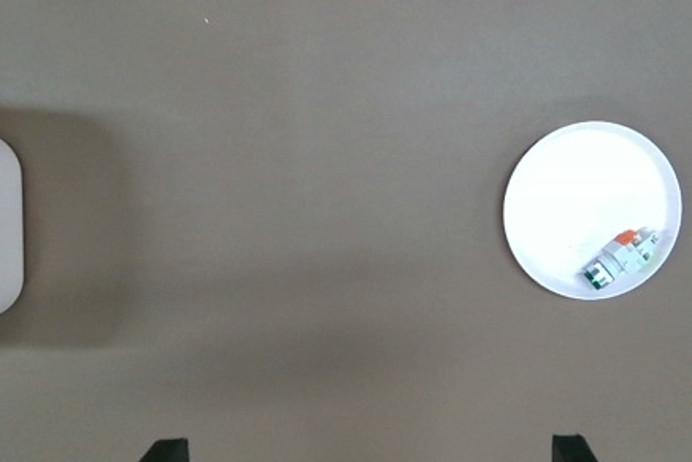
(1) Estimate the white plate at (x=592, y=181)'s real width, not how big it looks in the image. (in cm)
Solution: 18.5 cm or so.
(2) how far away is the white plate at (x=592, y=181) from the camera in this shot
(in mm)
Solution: Close to 642 mm.
